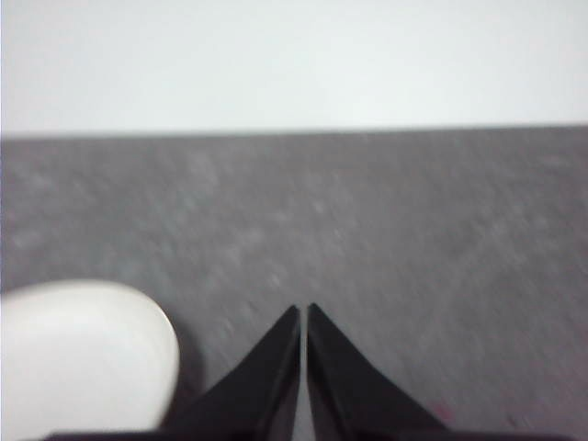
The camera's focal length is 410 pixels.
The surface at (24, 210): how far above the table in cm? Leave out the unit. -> 0.0
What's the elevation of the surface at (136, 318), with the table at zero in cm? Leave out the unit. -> 1.6
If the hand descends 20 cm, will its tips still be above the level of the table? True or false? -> False.
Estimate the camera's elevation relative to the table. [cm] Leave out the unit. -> 22.6
